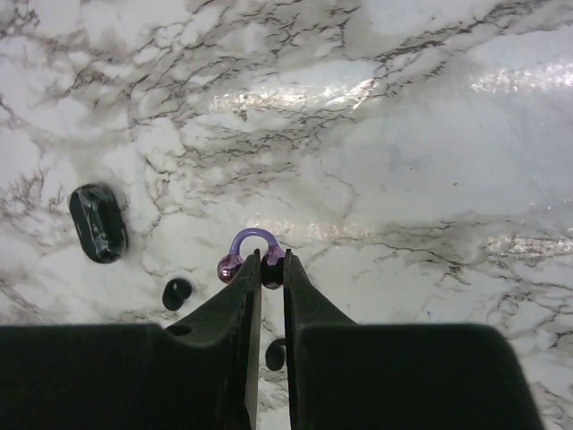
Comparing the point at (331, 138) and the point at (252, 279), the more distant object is the point at (331, 138).
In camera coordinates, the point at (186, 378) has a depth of 0.039 metres.
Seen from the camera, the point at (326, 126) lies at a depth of 0.208 metres.
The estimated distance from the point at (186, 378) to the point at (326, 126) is 0.186 metres.
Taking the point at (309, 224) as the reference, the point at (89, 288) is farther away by 0.109 metres.
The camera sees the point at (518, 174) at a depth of 0.176 metres.
